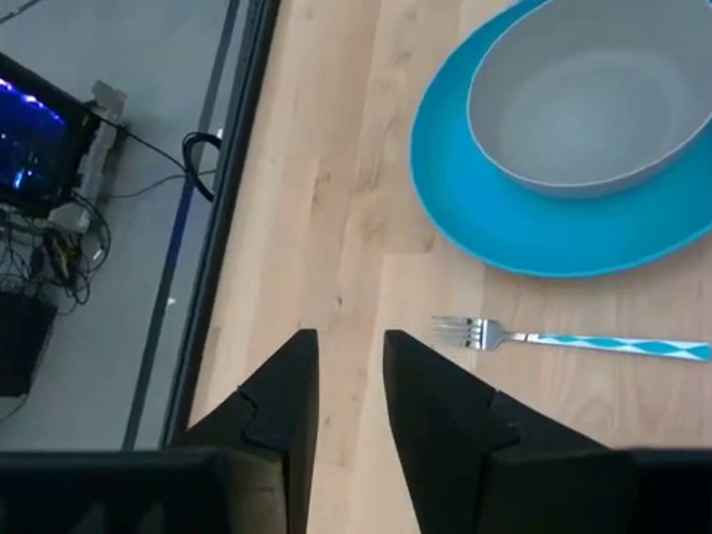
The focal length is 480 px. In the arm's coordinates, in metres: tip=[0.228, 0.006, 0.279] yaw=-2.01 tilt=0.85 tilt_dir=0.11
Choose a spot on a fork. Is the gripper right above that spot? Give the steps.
Fork: pixel (475, 333)
Going straight down, the gripper lands at: (533, 416)
Error right in the image ≈ -0.033 m
Error up in the image ≈ 0.065 m
Image right, in the arm's axes = (cos(yaw), sin(yaw)) = (cos(-2.01), sin(-2.01)) = (-0.425, -0.905)
Image up, in the arm's axes = (-sin(yaw), cos(yaw)) = (0.905, -0.425)
Move = error right × image right + error up × image up = -0.033 × (-0.425, -0.905) + 0.065 × (0.905, -0.425) = (0.073, 0.002) m
New position = tip + move = (0.228, 0.006) + (0.073, 0.002) = (0.301, 0.008) m
Length of the move = √(0.073² + 0.002²) = 0.073 m
Lined up (within 0.02 m)? 0.073 ≥ 0.02, so no
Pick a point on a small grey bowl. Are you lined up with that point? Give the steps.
Small grey bowl: pixel (600, 83)
Going straight down, the gripper lands at: (533, 416)
Error right in the image ≈ 0.088 m
Error up in the image ≈ 0.245 m
Image right, in the arm's axes = (cos(yaw), sin(yaw)) = (cos(-2.01), sin(-2.01)) = (-0.425, -0.905)
Image up, in the arm's axes = (-sin(yaw), cos(yaw)) = (0.905, -0.425)
Move = error right × image right + error up × image up = 0.088 × (-0.425, -0.905) + 0.245 × (0.905, -0.425) = (0.184, -0.184) m
New position = tip + move = (0.228, 0.006) + (0.184, -0.184) = (0.412, -0.178) m
Length of the move = √(0.184² + (-0.184)²) = 0.260 m
Lined up (within 0.02 m)? 0.260 ≥ 0.02, so no
